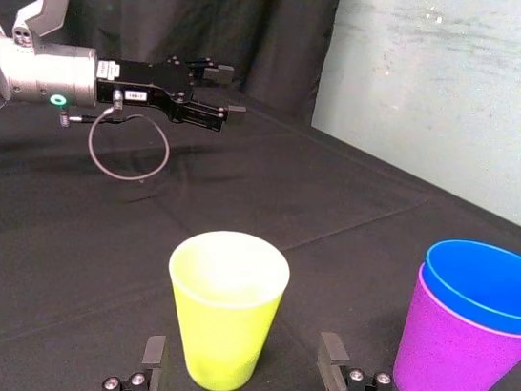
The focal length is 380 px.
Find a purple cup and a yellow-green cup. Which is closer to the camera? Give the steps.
Purple cup: at (451, 359), depth ≈ 19.1 cm
Yellow-green cup: at (229, 276), depth ≈ 23.4 cm
Compare the depths: 19.1 < 23.4
Answer: purple cup
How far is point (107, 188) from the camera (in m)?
0.44
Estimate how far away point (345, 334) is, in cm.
27.4
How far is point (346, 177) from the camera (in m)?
0.50
